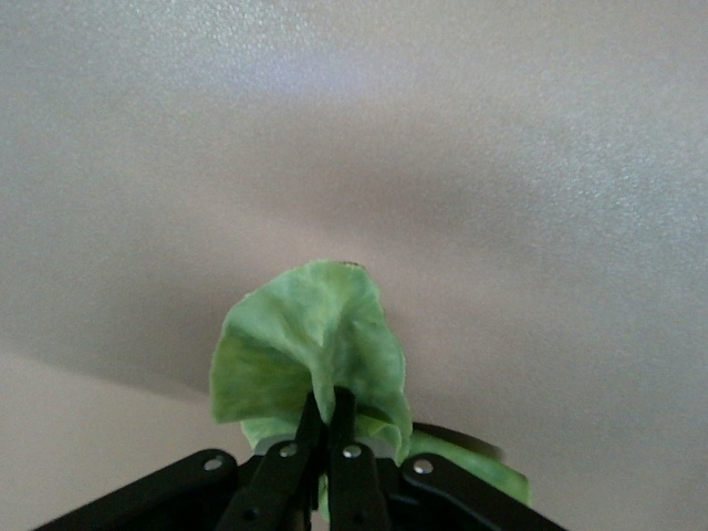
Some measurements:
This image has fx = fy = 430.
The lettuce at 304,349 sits 0.144 metres from the camera.
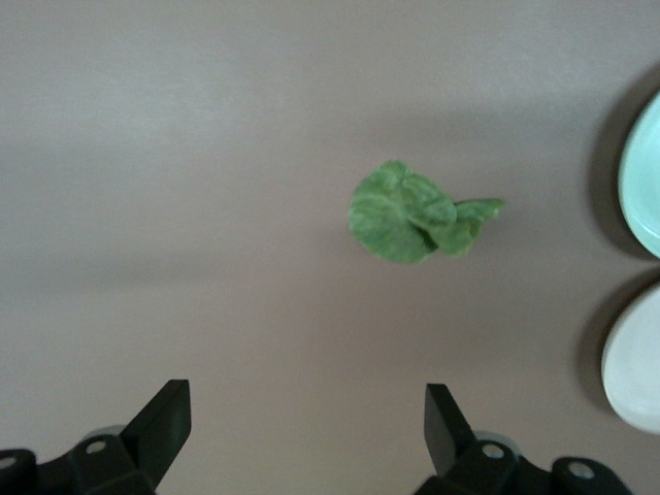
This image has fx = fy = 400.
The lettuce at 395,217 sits 0.376 metres from the camera.
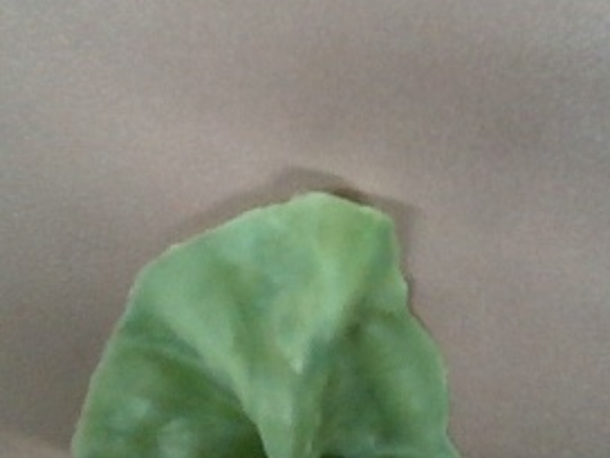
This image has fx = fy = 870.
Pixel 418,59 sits 0.139 metres from the camera.
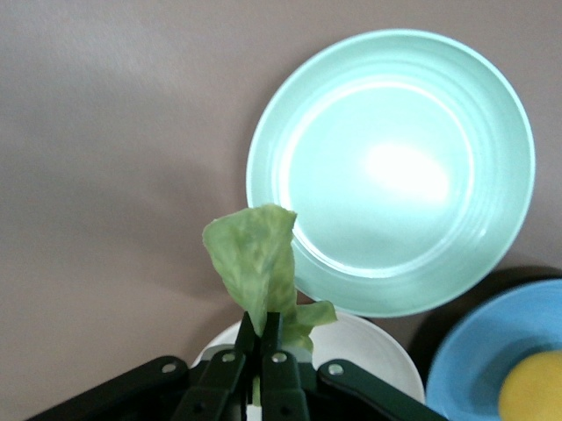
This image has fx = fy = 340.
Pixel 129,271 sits 0.272 metres from the camera.
